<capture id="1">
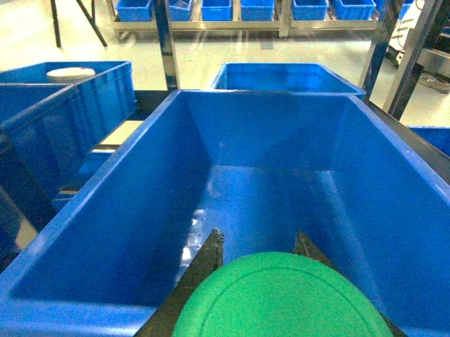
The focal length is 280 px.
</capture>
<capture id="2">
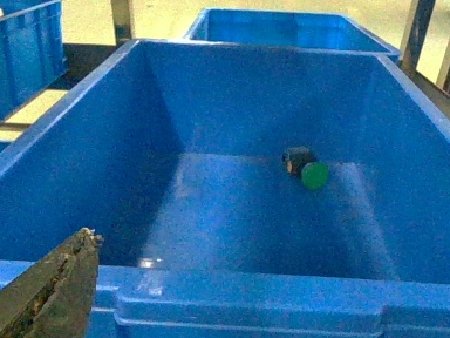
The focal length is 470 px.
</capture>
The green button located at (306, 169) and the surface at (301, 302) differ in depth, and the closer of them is the surface at (301, 302).
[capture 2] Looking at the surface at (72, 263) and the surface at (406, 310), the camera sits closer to the surface at (72, 263).
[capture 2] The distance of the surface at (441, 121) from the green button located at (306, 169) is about 0.231 meters.
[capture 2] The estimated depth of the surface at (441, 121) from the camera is 0.414 meters.
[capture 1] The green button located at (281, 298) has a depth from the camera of 0.064 meters.
